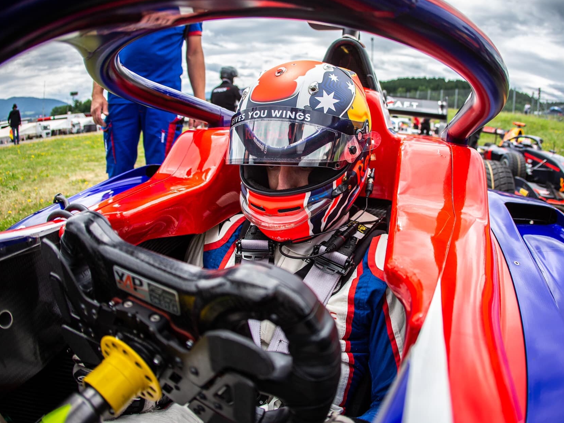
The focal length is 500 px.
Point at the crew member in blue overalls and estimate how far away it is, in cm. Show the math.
Location: (142, 117)
Edges: (109, 175), (191, 24)
Span in the image = √((191 − 109)² + (175 − 24)²) = 172 px
Actual span ≈ 100.0 cm
Depth = focal length × actual span ÷ span in the image = 500 × 100.0 ÷ 172 = 290.7 cm
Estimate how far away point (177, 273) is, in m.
0.886
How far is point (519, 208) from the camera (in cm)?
195.4
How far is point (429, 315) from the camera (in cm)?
105.1
